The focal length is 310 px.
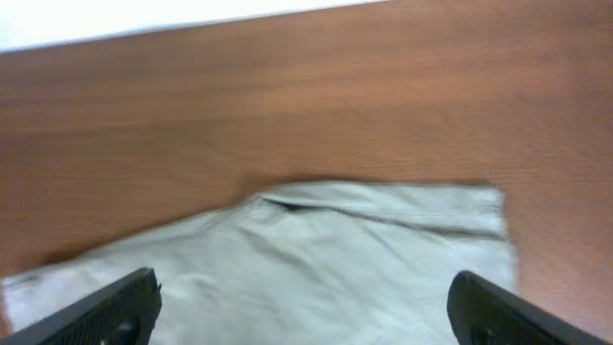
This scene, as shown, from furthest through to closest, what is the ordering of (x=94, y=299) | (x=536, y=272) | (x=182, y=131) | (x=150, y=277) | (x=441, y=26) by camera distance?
(x=182, y=131) > (x=441, y=26) > (x=536, y=272) > (x=150, y=277) > (x=94, y=299)

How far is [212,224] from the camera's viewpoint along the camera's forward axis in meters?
0.374

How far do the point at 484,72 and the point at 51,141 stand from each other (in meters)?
0.583

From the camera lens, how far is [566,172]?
1.023 ft

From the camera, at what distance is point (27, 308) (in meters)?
0.399

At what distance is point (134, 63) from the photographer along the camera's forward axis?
44.6 centimetres

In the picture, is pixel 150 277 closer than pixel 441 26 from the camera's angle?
Yes

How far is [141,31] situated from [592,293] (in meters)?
0.625

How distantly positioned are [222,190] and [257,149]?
0.066 m

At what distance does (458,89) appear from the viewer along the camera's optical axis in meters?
0.350

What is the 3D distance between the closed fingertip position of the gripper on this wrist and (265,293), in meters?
0.274

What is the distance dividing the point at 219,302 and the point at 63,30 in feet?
1.471

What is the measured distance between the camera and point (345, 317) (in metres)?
0.324

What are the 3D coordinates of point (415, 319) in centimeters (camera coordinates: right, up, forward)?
(11.2, -15.0, 31.1)

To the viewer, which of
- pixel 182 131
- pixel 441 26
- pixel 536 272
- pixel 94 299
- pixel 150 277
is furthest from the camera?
pixel 182 131

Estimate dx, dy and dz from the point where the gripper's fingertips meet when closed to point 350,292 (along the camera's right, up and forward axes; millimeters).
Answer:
(49, -94, 234)

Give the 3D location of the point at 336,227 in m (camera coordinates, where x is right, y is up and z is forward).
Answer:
(0.036, -0.062, 0.344)

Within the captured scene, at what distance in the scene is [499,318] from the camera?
0.236 feet

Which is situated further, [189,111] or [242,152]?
[189,111]

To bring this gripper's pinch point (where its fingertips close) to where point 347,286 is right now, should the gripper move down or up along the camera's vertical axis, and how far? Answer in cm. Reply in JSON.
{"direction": "down", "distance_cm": 8.7}

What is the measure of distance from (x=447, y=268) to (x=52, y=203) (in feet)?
1.672

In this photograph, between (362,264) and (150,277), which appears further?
(362,264)

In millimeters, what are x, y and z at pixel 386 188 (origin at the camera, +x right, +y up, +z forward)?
(91, -19, 342)

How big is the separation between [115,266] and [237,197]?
180mm

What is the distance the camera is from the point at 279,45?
406 millimetres

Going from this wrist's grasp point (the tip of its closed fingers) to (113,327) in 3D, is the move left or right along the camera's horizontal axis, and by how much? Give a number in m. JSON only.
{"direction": "left", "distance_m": 0.045}

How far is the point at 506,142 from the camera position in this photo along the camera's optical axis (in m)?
0.329
